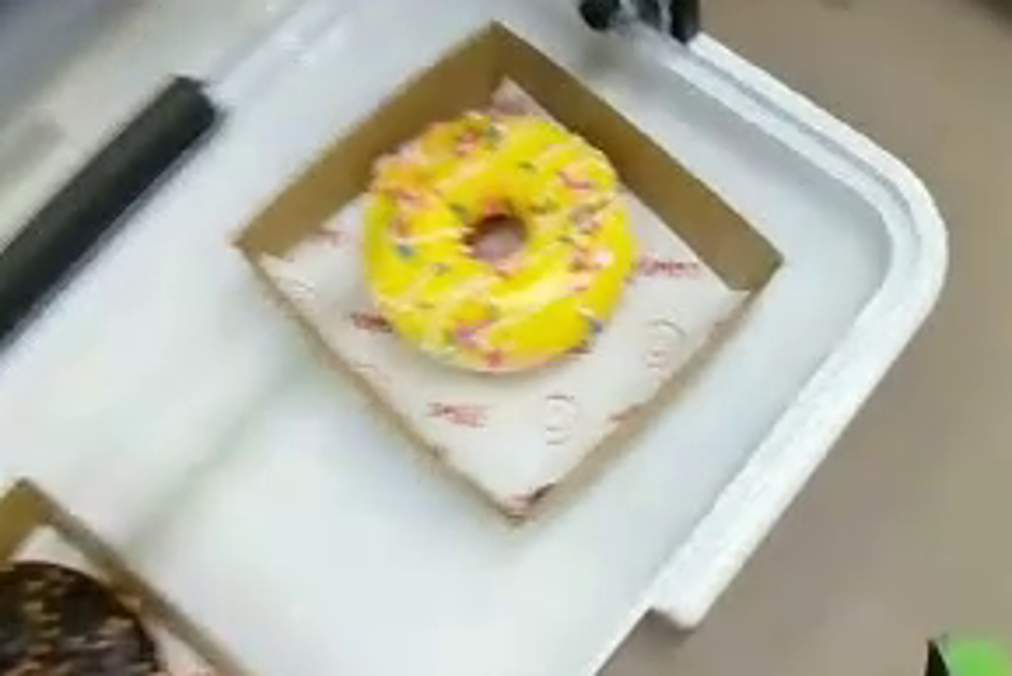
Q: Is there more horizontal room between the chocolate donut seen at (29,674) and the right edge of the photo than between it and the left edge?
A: Yes
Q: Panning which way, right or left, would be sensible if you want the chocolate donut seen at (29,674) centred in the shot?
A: Left
